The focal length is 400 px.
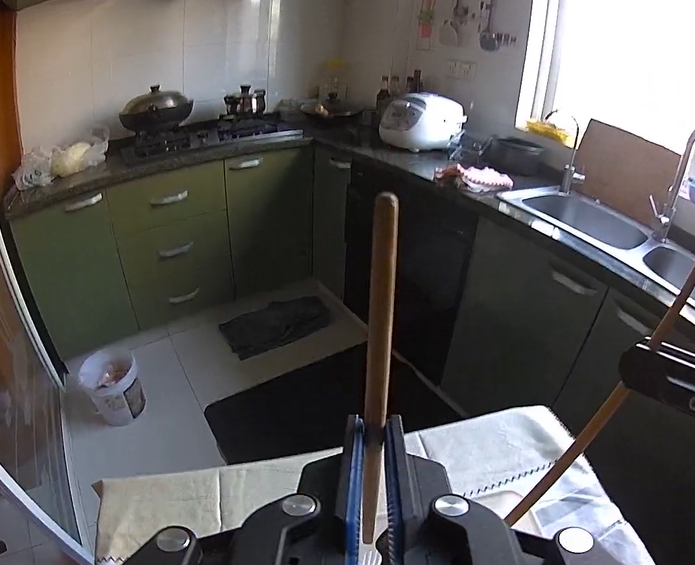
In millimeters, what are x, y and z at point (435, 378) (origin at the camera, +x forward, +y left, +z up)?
(1374, -315, -341)

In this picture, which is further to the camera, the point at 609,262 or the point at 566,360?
the point at 566,360

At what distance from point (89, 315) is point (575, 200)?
184.1 centimetres

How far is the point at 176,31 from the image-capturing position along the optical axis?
1.498 metres

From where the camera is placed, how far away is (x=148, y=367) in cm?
150.3

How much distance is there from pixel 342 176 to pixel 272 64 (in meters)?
0.902

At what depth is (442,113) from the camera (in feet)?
4.472

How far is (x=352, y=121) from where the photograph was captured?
1.750m

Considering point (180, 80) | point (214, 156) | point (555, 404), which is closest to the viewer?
point (555, 404)

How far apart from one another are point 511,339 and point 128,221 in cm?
136.6

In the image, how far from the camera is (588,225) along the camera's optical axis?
1.041 m

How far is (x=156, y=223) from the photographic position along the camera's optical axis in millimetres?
1405

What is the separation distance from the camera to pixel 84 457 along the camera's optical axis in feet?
3.576

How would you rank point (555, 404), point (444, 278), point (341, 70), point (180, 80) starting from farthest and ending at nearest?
point (341, 70)
point (180, 80)
point (444, 278)
point (555, 404)

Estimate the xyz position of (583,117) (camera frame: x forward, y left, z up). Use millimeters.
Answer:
(1251, -882, 664)

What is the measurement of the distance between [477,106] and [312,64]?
97.5cm

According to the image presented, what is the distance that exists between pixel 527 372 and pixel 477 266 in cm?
32.6

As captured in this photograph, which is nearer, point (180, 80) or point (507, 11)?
point (507, 11)

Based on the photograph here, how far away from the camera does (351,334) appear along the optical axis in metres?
1.729

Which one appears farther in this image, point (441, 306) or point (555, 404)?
point (441, 306)

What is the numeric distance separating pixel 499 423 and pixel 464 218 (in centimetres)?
69.7

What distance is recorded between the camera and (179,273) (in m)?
1.561

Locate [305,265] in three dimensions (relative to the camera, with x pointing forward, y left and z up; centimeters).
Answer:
(193.3, 20.4, 8.2)
